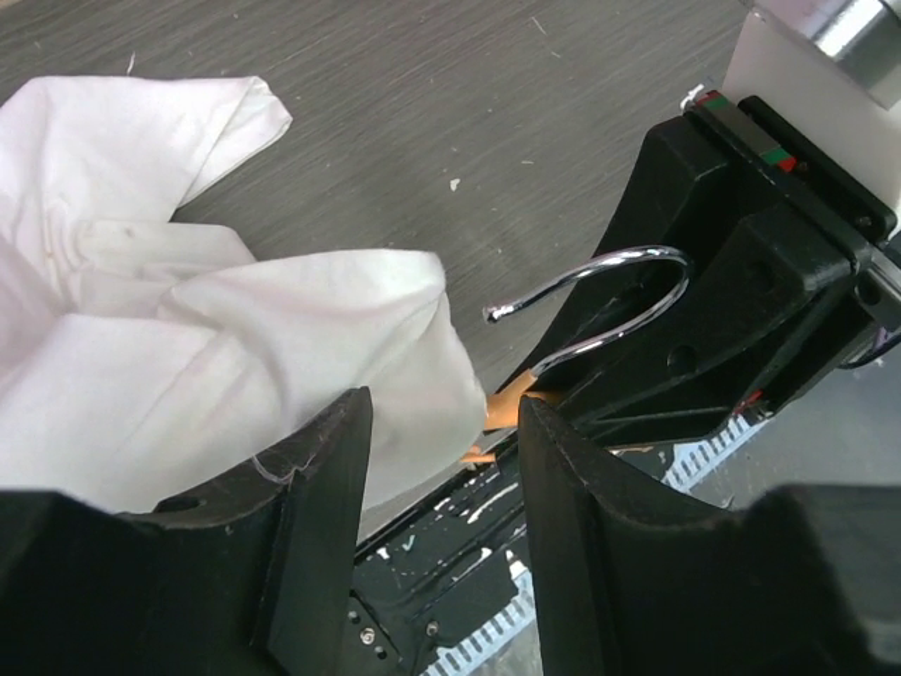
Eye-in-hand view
Query: Suppose I mirror this picture across its horizontal axis. Would the cloth at (164, 355) then appear on the left or right?
Result: left
Query: If someone accidentally deleted half the image and the silver hook at (639, 254) survived, which half went, right or left?
Result: left
Query: Pushing the cloth at (164, 355) from its left side in the image, would it travel toward the edge or the middle of the photo?
Result: the middle
